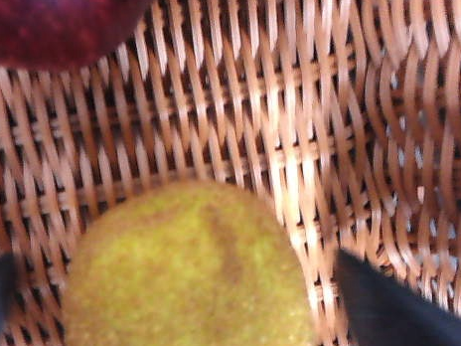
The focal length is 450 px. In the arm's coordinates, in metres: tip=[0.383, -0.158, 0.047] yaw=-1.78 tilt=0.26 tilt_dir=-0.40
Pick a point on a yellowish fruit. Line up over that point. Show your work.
Yellowish fruit: at (190, 297)
Going straight down, the gripper lands at: (180, 262)
Error right in the picture ≈ 0.000 m
Error up in the picture ≈ 0.005 m, after correcting for the viewing angle (in raw pixels, the point is below the landing spot)
Picture right, in the arm's axes = (cos(yaw), sin(yaw)) = (cos(-1.78), sin(-1.78)) = (-0.208, -0.978)
Picture up, in the arm's axes = (-sin(yaw), cos(yaw)) = (0.978, -0.208)
Move = error right · picture right + error up · picture up = 0.000 · (-0.208, -0.978) + 0.005 · (0.978, -0.208) = (0.005, -0.001) m
Goal = tip + move = (0.383, -0.158) + (0.005, -0.001) = (0.388, -0.159) m
Length of the move = √(0.005² + (-0.001)²) = 0.005 m
Lined up before the move (within 0.02 m)? 0.005 < 0.02, so yes
